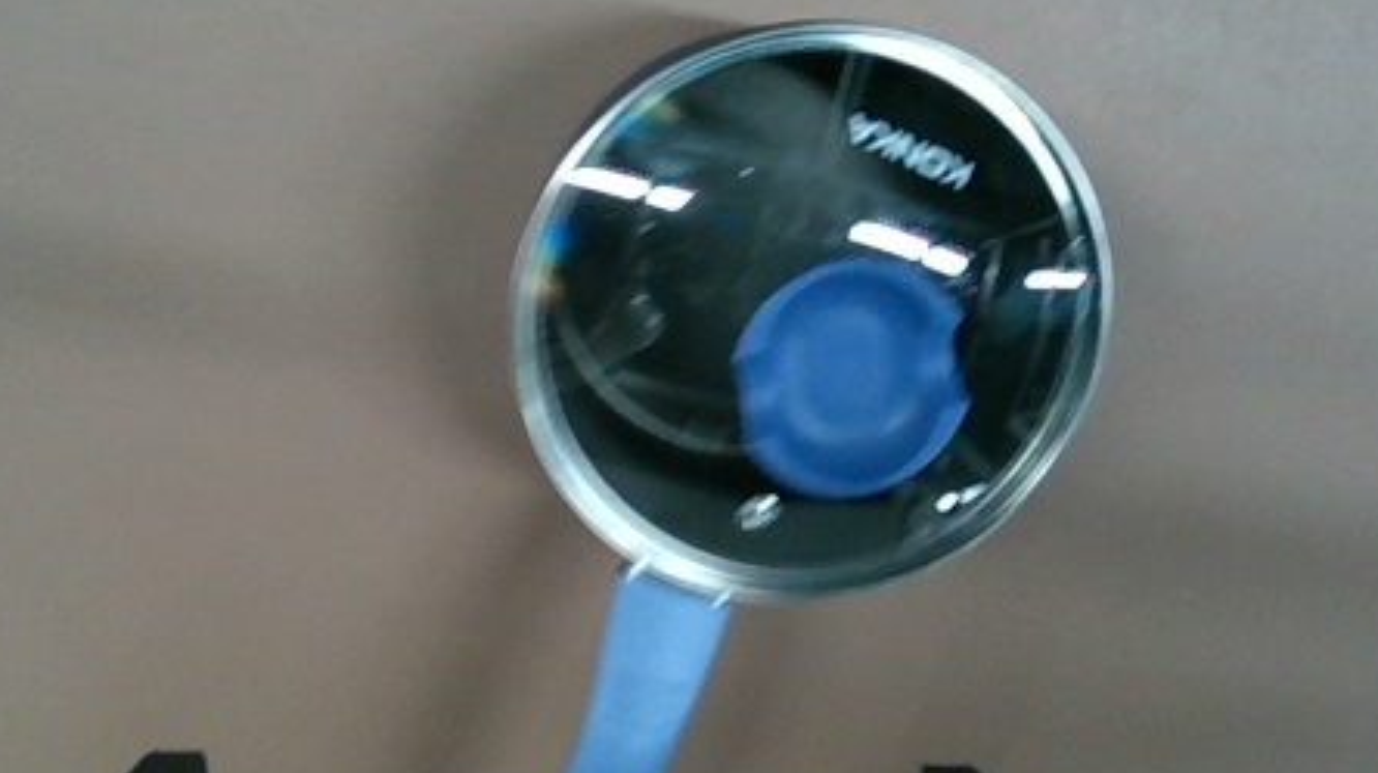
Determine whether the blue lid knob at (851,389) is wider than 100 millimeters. No
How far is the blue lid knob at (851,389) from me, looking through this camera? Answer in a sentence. Relative to the camera, the blue lid knob at (851,389) sits at a depth of 30 centimeters.
